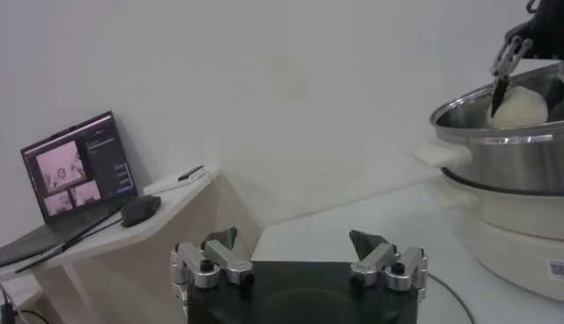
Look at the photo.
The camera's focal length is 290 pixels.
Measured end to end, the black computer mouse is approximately 7.8 cm.
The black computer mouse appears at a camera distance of 55.4 cm.
